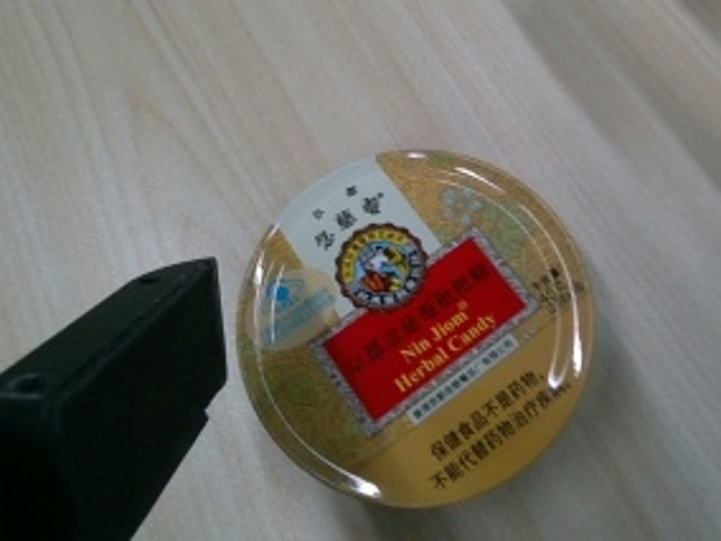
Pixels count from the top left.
A grasp on the round candy tin located at [417, 293] requires a jaw opening of about 6.7 centimeters.
